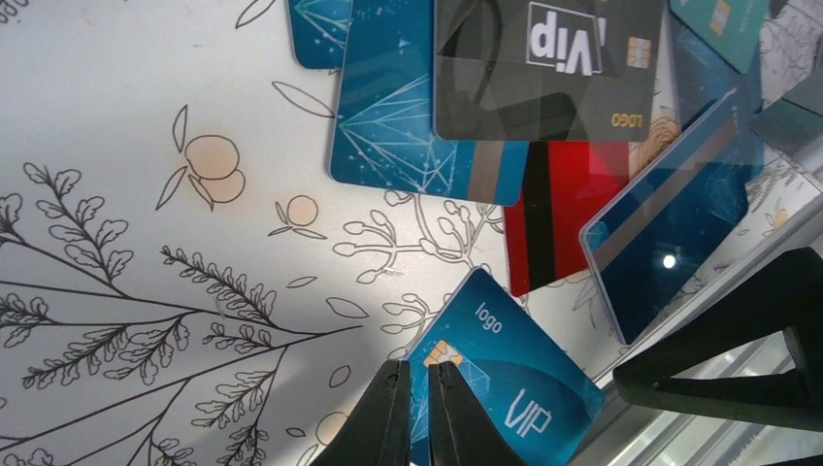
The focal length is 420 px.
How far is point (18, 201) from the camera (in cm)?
6.9
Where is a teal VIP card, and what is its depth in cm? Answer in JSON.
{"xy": [724, 19], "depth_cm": 14.8}
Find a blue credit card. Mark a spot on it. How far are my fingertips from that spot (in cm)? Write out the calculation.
Where the fingertips would meet: at (421, 383), depth ≈ 9.5 cm
Blue credit card: at (315, 31), depth ≈ 8.5 cm
Ahead = object depth − fingertip depth = 8.5 − 9.5 = -1.0 cm
Right of the fingertips ≈ -2.2 cm
Down from the fingertips ≈ -7.5 cm
Total distance = √(ahead² + right² + down²) = √((-1.0)² + (-2.2)² + (-7.5)²) = 7.9 cm
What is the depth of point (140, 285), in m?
0.079
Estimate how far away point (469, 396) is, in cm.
7.2
